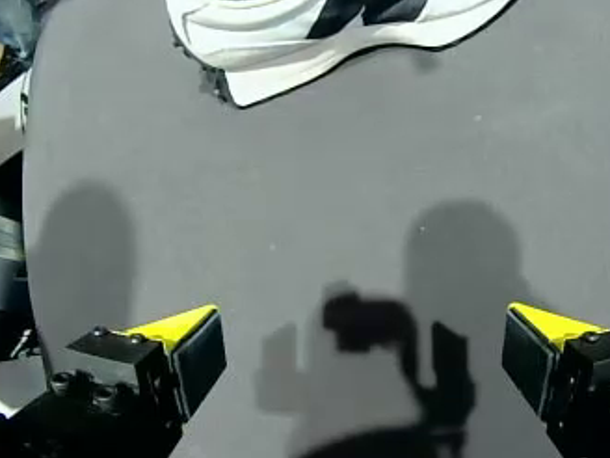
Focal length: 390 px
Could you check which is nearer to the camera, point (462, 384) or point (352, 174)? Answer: point (462, 384)
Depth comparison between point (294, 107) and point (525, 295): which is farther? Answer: point (294, 107)
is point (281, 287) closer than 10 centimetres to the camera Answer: no
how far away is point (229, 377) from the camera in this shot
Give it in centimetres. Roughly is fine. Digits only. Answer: 26
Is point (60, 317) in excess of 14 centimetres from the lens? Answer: yes
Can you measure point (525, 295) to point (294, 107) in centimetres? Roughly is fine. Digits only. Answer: 21
